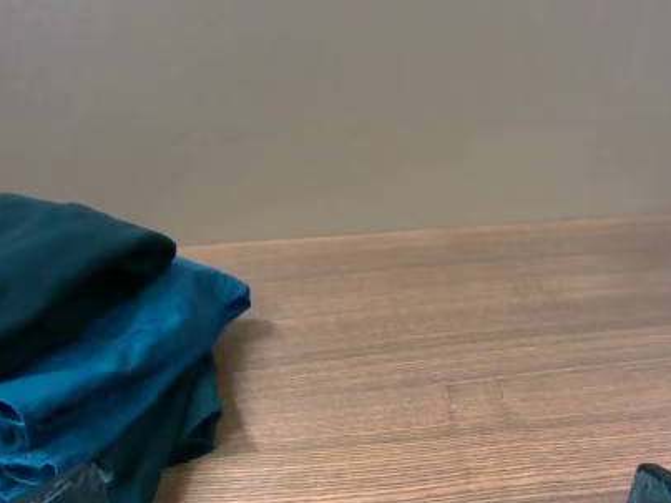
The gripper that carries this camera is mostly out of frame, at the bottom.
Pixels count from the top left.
finger-to-blue fabric near (25, 429) gap:
20.6 centimetres
